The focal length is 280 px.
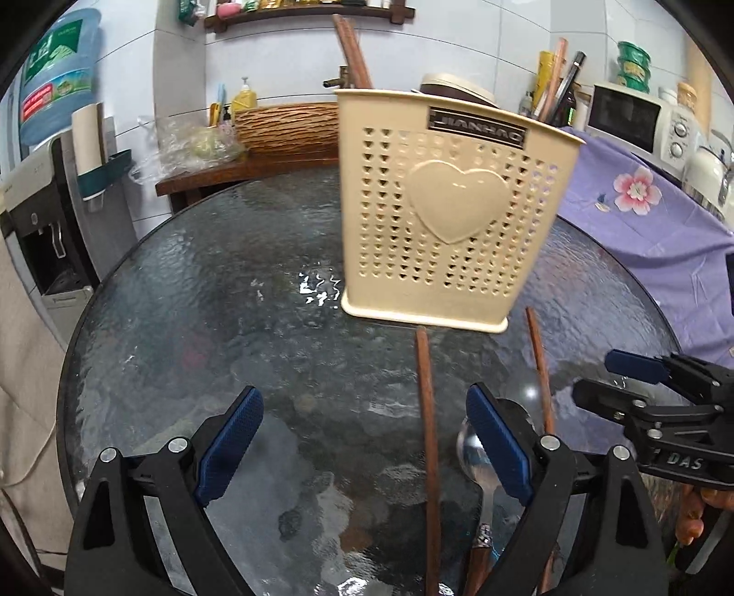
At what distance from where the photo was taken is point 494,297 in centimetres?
18.5

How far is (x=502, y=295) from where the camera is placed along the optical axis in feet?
0.603

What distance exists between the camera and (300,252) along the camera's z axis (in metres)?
0.284

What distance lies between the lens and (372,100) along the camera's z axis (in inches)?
4.36

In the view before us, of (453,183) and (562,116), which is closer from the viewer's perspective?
(453,183)

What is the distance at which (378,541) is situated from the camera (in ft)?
0.334

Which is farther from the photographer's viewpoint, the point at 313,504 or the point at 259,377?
the point at 259,377

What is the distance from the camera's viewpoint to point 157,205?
63.6 centimetres

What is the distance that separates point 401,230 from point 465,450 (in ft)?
0.441

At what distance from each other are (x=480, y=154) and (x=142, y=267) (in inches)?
14.16

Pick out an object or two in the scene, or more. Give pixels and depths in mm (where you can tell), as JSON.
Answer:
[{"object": "purple floral cloth", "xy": [642, 206]}, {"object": "water dispenser", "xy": [46, 183]}, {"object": "beige perforated utensil holder", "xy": [454, 206], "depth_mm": 145}, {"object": "round glass table", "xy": [206, 298]}, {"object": "microwave", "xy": [636, 118]}, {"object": "metal spoon", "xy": [476, 454], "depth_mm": 137}]

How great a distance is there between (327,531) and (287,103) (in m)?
1.182

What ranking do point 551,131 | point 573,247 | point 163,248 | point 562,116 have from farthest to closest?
point 562,116, point 573,247, point 163,248, point 551,131

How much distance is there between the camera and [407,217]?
0.511 feet

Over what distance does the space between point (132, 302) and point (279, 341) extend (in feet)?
0.590

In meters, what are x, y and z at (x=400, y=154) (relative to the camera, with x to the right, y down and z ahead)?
(0.017, -0.080, 0.130)

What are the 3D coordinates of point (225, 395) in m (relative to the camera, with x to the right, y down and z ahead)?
(-0.090, 0.055, 0.158)

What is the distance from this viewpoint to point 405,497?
4.73 inches
